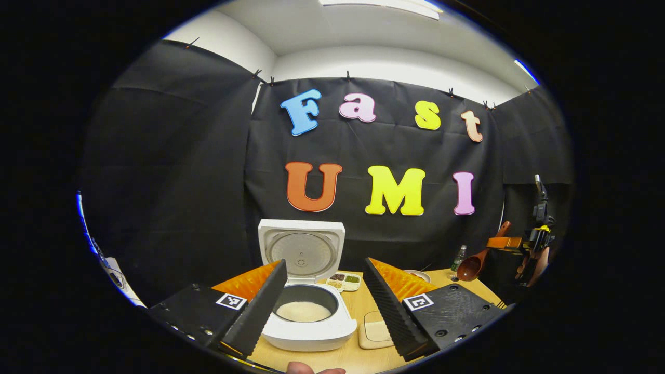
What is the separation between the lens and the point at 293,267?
1.455 ft

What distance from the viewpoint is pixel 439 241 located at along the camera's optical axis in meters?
0.786

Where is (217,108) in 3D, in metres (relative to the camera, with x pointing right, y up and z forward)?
(-0.603, 0.490, 0.611)

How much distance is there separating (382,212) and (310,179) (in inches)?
17.40

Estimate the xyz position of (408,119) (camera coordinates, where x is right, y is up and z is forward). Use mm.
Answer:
(456, 480, 835)

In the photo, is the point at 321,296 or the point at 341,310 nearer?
the point at 341,310

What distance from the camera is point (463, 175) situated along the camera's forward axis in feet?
2.473

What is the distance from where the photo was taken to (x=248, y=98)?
2.575 feet

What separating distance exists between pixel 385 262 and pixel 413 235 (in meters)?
0.235

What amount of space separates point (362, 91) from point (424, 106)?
0.409 metres

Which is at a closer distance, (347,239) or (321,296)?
(321,296)

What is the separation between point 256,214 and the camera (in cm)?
90.0

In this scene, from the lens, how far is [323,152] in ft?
2.947

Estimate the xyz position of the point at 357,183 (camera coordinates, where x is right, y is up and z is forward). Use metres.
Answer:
(0.132, 0.040, 0.879)

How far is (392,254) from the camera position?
823 millimetres

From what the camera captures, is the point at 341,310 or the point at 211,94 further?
the point at 211,94

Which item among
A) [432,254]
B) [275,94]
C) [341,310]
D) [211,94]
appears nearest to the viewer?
[341,310]

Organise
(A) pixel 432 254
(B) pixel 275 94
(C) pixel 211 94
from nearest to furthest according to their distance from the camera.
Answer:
(C) pixel 211 94 → (A) pixel 432 254 → (B) pixel 275 94

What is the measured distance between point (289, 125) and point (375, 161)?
1.861 feet

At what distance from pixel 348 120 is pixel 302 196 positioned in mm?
559

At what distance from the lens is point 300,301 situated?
44.2 centimetres

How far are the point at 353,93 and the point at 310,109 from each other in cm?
29.6

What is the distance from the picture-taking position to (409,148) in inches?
33.14
